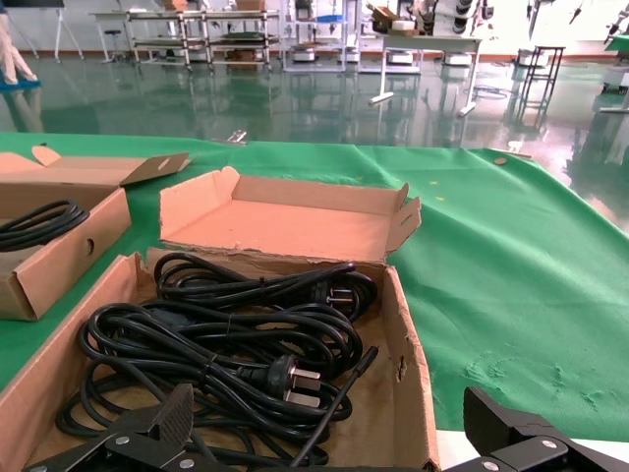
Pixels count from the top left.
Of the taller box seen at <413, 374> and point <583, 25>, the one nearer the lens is the taller box seen at <413, 374>.
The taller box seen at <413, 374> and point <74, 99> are 4.6 m apart.
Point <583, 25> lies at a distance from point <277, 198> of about 5.1 m.
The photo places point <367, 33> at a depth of 4.5 m.
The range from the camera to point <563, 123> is 3.1 m.
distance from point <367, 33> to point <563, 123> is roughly 2.5 m
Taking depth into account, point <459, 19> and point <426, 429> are 3.2 m apart.
